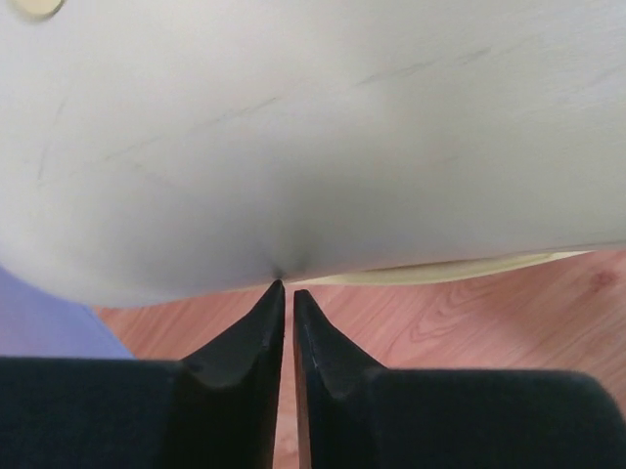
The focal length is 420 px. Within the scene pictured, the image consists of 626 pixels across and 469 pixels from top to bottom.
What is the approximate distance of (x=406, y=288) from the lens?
1.082 feet

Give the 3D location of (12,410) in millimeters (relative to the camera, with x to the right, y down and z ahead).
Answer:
(-23, 13, 30)

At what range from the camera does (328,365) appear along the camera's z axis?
0.265 feet

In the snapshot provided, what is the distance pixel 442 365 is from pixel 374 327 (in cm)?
5.9

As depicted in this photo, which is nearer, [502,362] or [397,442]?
[397,442]

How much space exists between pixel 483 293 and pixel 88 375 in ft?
1.042

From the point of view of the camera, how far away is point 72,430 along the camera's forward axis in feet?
0.097

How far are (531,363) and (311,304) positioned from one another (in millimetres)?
256

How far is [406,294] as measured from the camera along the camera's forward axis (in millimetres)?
331

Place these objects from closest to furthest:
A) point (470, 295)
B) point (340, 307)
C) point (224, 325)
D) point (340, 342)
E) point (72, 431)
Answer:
point (72, 431), point (340, 342), point (470, 295), point (340, 307), point (224, 325)

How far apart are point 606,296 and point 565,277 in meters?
0.028

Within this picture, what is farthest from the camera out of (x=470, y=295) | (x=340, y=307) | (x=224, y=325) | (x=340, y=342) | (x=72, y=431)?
(x=224, y=325)

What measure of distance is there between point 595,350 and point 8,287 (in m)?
0.546

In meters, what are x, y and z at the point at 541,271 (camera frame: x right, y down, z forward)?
(0.158, 0.026, 0.301)

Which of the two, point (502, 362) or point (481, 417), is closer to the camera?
point (481, 417)

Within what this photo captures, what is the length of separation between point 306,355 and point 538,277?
264 millimetres

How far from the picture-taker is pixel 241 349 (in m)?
0.089

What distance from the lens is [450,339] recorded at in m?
0.327

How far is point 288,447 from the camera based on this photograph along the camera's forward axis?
38.4 cm

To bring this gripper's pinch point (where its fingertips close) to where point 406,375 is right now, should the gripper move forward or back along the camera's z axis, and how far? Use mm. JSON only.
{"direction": "back", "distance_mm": 113}

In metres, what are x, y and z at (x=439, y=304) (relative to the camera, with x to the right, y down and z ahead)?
(0.095, 0.053, 0.325)

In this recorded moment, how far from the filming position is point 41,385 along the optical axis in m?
0.032

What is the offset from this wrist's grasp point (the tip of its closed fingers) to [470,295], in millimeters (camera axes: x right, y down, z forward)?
(126, 25, 169)

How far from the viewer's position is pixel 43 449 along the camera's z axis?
0.094 feet

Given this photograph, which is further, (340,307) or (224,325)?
(224,325)

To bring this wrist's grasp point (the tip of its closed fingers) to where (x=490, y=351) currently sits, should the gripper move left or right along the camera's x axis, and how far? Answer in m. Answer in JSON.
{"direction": "right", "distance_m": 0.141}

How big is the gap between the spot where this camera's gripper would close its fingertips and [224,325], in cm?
25.5
